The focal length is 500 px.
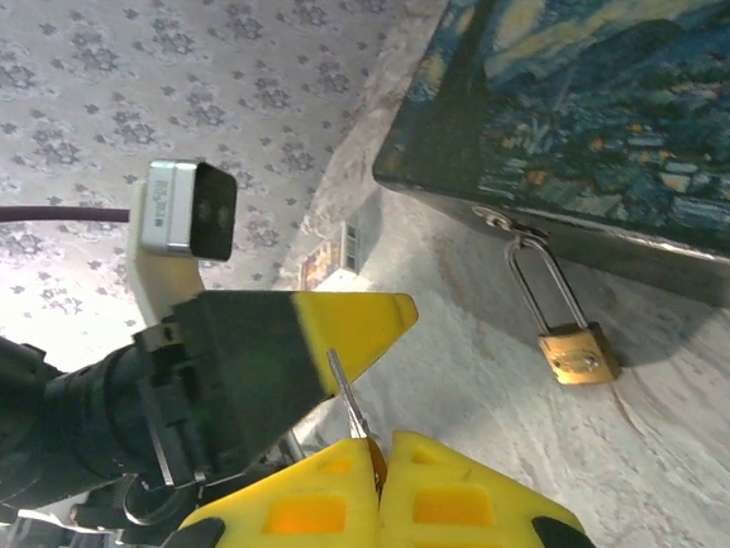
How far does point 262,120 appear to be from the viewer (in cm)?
64.3

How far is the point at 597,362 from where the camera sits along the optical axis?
209 mm

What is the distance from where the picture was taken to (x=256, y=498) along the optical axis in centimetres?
7.0

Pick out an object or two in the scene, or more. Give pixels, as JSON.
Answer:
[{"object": "key", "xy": [351, 403]}]

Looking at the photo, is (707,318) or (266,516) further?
(707,318)

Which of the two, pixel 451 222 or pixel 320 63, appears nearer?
pixel 451 222

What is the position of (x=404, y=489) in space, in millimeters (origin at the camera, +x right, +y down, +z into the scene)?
(6, 31, 71)

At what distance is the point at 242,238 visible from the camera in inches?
26.44

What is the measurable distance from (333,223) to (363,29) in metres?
0.293

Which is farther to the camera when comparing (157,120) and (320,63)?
(320,63)

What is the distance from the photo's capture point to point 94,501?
1.098ft

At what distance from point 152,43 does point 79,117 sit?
0.393 feet

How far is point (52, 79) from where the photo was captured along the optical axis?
54.9 cm

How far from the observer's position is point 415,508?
0.226 feet

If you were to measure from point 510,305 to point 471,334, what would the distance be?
33 mm

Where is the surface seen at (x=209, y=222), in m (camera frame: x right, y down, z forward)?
(-0.070, -0.023, 0.222)

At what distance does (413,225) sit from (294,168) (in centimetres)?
31.2

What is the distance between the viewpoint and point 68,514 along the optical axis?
0.332m
